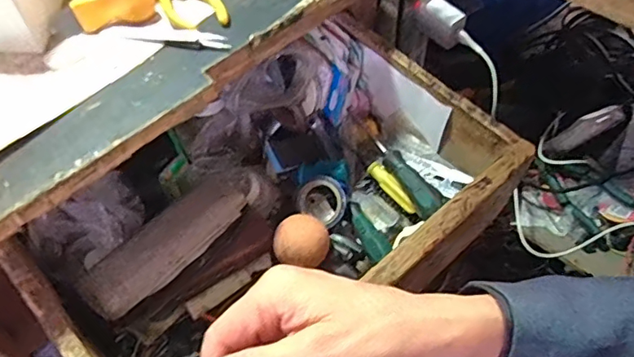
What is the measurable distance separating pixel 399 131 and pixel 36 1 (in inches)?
14.01

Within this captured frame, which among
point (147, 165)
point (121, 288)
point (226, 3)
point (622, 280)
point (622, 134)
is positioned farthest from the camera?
point (622, 134)

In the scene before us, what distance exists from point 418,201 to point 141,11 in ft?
0.97

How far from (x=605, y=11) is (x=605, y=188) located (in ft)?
1.14

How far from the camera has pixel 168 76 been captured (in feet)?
1.28

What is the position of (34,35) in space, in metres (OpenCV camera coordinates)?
(-0.206, -0.104, 0.389)

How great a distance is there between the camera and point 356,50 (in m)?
0.55

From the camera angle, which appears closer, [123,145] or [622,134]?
[123,145]

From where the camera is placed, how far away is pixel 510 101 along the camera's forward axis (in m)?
0.81

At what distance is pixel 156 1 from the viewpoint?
1.376ft

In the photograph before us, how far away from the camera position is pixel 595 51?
2.523 ft

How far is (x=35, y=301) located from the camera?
37.7 cm

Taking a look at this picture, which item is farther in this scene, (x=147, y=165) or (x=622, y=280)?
(x=147, y=165)

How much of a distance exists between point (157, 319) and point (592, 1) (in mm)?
478

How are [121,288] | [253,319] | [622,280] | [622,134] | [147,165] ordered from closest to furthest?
1. [253,319]
2. [622,280]
3. [121,288]
4. [147,165]
5. [622,134]

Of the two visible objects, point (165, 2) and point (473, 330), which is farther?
point (165, 2)

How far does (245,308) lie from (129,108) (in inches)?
6.93

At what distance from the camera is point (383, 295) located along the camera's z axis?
280 mm

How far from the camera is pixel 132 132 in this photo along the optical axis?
0.36 meters

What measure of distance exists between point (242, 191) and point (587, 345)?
32.2 cm

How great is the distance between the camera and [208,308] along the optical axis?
455 mm

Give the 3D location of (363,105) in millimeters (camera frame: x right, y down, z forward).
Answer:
(51, -80, 581)

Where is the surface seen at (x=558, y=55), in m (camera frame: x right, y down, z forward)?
(0.376, -0.190, 0.812)
